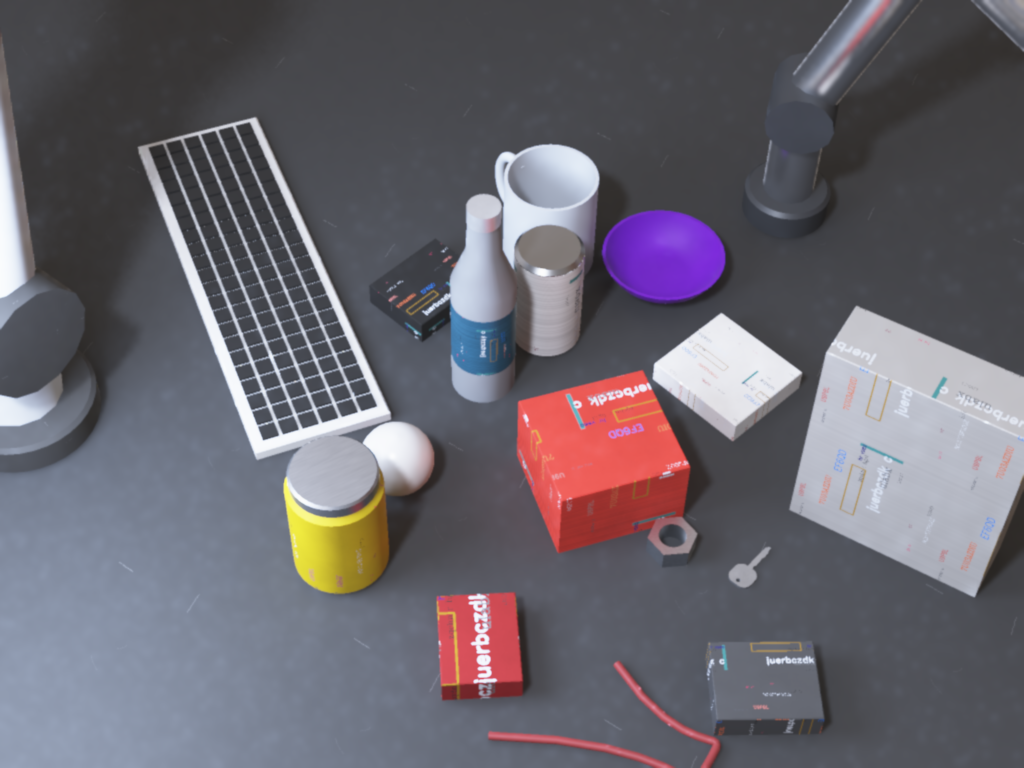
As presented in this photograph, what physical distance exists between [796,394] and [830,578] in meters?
0.208

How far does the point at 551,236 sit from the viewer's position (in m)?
1.646

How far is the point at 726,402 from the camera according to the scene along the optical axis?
1.649 metres

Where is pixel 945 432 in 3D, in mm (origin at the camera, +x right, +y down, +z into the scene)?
(348, 39, 1421)

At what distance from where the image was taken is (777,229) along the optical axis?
1806 millimetres

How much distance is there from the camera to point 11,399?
1.577 metres

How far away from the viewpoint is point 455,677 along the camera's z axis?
145.8 cm

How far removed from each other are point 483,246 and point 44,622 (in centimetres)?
49.6

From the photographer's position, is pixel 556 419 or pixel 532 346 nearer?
pixel 556 419

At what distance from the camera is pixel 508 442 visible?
64.82 inches

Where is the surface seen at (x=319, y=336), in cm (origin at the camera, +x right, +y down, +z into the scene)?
(-18.5, -4.6, 170.3)

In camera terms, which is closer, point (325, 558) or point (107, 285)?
point (325, 558)

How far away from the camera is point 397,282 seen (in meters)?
1.736

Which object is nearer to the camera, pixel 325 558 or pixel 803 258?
pixel 325 558

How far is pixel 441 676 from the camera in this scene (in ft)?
4.787

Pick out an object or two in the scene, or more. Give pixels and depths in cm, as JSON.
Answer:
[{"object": "bottle", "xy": [483, 308], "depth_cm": 157.2}, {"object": "keyboard", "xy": [262, 289], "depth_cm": 174.0}]

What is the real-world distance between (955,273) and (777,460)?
12.31 inches

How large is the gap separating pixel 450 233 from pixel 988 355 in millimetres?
549
